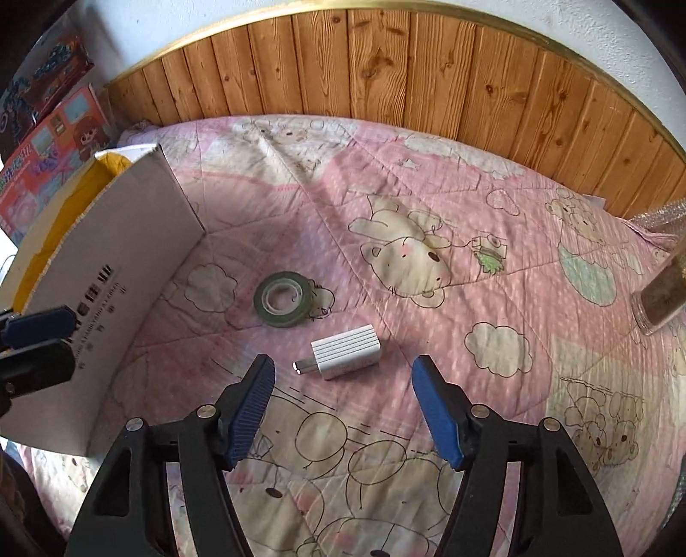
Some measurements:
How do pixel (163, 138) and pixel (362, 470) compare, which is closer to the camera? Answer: pixel (362, 470)
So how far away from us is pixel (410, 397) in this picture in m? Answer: 0.169 m
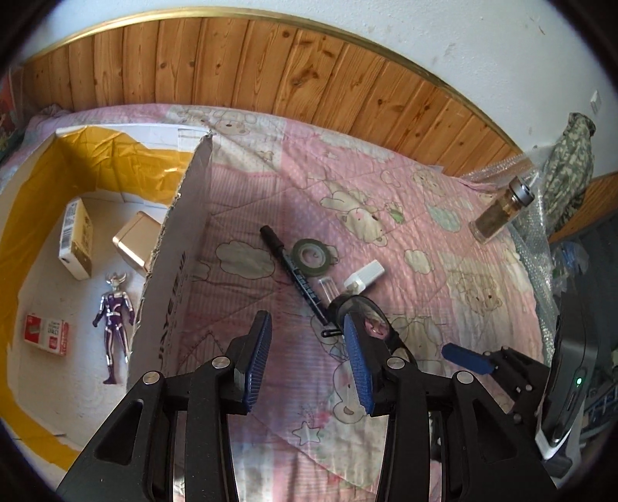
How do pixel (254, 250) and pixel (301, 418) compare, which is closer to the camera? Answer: pixel (301, 418)
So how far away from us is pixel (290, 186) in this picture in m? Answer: 0.335 m
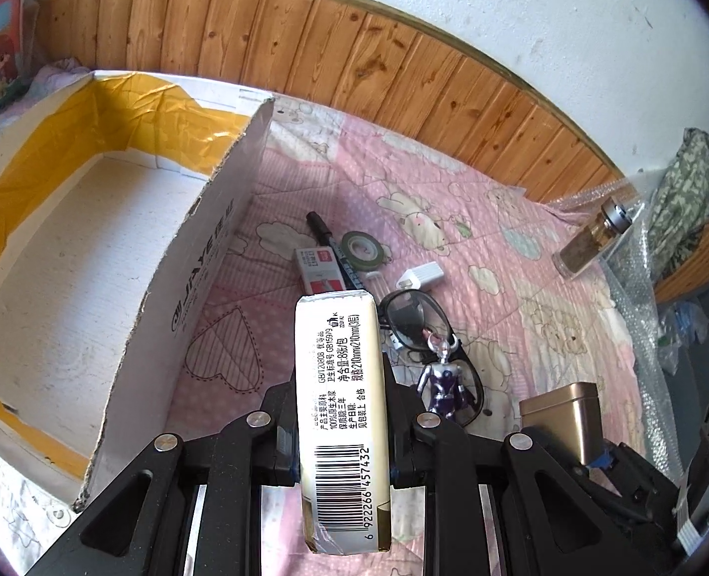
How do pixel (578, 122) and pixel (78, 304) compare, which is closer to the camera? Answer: pixel (78, 304)
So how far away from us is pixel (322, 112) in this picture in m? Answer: 0.470 m
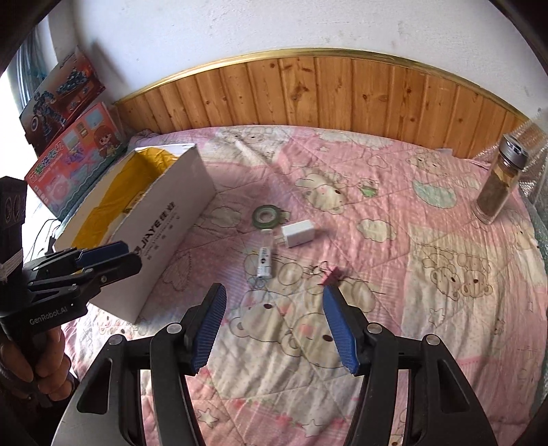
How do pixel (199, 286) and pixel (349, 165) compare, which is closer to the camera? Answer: pixel (199, 286)
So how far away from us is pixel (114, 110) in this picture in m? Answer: 0.622 m
